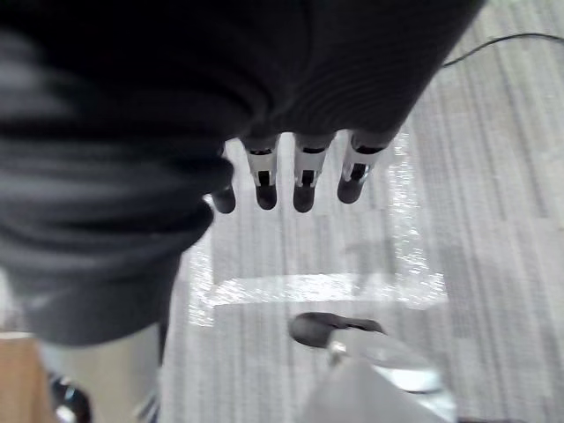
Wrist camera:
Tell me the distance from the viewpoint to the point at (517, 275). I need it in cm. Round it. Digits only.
54
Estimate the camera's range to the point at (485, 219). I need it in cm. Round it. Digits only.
57
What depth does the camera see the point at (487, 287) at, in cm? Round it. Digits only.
55
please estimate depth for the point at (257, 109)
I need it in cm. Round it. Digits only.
8
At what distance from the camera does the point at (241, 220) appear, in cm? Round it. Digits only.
68
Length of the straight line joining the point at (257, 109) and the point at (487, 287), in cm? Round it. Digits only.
66
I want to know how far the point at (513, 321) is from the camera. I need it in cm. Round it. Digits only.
54
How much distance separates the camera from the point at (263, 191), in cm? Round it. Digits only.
19
